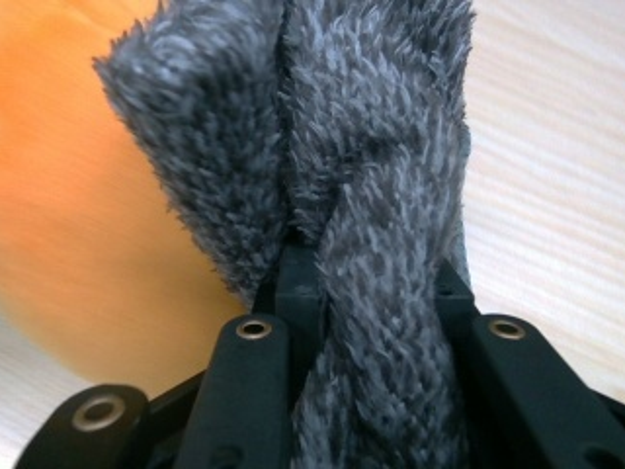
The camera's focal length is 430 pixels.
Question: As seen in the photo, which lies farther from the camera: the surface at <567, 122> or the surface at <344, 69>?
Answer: Looking at the surface at <567, 122> and the surface at <344, 69>, the one further back is the surface at <567, 122>.

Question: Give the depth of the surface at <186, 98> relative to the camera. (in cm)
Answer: Along the camera's viewing axis, the surface at <186, 98> is 6.9 centimeters out.

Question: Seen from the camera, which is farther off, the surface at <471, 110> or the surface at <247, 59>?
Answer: Comparing the surface at <247, 59> and the surface at <471, 110>, the more distant object is the surface at <471, 110>.

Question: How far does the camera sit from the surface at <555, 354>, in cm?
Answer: The distance from the camera to the surface at <555, 354> is 6.5 centimeters.

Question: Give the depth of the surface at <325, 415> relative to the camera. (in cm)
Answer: The camera's distance to the surface at <325, 415> comes out to 7.0 centimeters.

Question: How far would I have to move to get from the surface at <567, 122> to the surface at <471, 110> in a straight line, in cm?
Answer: From the surface at <567, 122> to the surface at <471, 110> it is 6.4 centimeters.

